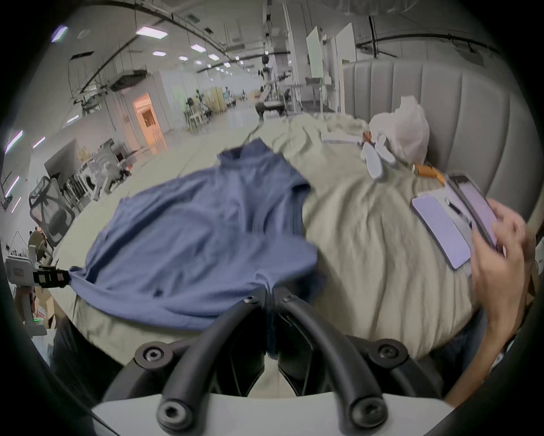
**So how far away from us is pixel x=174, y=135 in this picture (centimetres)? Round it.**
about 474cm

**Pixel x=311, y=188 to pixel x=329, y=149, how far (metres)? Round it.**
about 0.22m

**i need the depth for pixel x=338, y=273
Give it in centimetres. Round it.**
about 19cm

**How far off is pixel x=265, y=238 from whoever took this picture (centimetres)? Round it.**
about 25cm

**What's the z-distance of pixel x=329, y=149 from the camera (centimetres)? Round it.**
about 45cm

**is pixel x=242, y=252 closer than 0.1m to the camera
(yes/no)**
no

